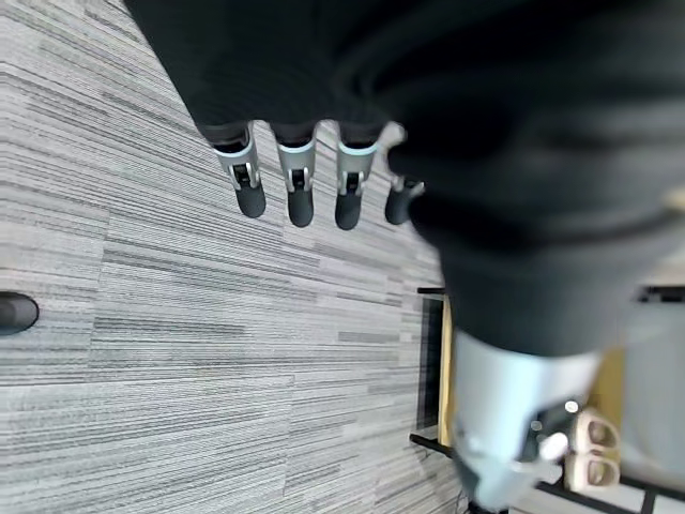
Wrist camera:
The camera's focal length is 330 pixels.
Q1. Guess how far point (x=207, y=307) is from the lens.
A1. 27.0 in.

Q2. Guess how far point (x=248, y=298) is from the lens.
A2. 29.7 in.

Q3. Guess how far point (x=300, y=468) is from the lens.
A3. 33.4 in.

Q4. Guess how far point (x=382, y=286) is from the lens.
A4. 43.5 in.

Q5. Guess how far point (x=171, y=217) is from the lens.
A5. 25.1 in.

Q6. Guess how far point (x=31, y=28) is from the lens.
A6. 19.3 in.

